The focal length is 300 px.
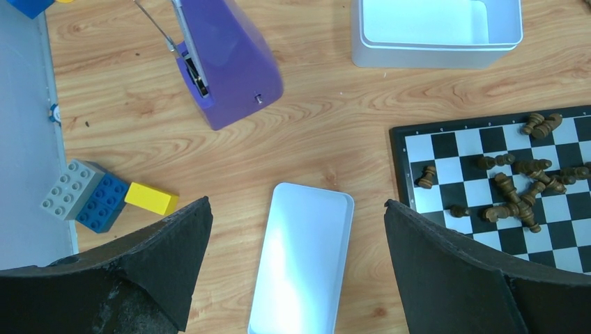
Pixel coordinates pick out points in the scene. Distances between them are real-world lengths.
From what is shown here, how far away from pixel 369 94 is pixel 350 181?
119 millimetres

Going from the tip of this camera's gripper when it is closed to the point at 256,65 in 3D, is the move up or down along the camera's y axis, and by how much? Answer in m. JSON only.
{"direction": "up", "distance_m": 0.122}

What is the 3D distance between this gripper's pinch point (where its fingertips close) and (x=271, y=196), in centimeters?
23.2

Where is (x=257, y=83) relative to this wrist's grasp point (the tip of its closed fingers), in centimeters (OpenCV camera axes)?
(-4.6, -11.2, 17.7)

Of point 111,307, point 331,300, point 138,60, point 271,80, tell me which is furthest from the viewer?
point 138,60

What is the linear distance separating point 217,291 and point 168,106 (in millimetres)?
242

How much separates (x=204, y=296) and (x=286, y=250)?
11.3cm

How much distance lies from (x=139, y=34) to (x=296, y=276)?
37.5 cm

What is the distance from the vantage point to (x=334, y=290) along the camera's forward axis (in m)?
0.36

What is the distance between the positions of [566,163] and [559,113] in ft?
0.21

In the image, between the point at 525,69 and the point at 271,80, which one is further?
the point at 525,69

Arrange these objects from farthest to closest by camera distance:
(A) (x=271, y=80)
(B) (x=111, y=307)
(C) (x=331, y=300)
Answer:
(C) (x=331, y=300), (A) (x=271, y=80), (B) (x=111, y=307)

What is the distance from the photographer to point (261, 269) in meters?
0.36

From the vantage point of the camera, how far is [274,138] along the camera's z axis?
386 mm

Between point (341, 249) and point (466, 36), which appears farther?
point (466, 36)

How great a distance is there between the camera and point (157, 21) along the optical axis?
398 mm

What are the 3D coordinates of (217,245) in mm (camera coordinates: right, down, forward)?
(-103, 94, 370)

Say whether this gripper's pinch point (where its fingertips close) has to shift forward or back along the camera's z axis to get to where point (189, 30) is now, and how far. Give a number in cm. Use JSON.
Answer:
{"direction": "forward", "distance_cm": 7.5}

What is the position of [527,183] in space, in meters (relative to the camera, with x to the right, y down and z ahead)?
(0.282, 0.017, 0.371)

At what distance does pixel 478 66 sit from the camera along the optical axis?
39.5cm

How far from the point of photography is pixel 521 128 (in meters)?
0.38

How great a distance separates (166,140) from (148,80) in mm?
84

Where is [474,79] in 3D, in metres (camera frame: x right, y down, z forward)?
(0.234, -0.122, 0.403)

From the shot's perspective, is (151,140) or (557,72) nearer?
(151,140)

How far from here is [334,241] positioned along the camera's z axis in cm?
37.1

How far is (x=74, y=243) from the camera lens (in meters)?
0.39

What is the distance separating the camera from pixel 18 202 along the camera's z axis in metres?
0.34
